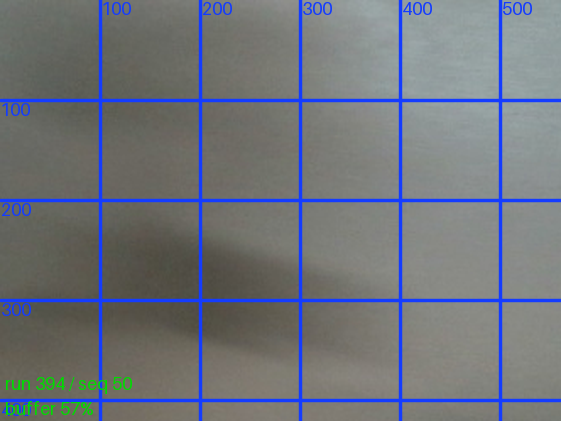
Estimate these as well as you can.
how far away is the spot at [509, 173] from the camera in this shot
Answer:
22.7 centimeters
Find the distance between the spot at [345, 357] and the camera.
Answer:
24.4 centimeters
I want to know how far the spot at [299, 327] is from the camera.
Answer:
24.2 centimeters
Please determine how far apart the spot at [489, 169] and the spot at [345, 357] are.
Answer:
8.4 centimeters
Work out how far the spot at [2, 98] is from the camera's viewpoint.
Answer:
22.3 centimeters
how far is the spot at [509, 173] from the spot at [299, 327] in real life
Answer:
9.0 centimeters
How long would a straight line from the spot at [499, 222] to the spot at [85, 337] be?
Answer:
15.7 centimeters
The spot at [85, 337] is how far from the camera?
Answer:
24.5 centimeters
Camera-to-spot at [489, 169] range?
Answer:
22.6 centimeters
